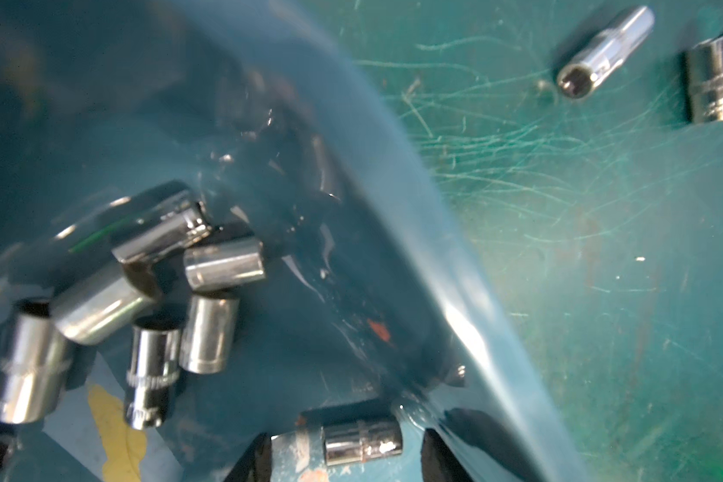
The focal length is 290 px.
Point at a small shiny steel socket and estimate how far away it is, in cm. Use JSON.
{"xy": [613, 45], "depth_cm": 9.1}
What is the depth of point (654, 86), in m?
0.103
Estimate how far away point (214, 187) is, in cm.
7.8
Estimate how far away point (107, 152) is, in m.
0.072
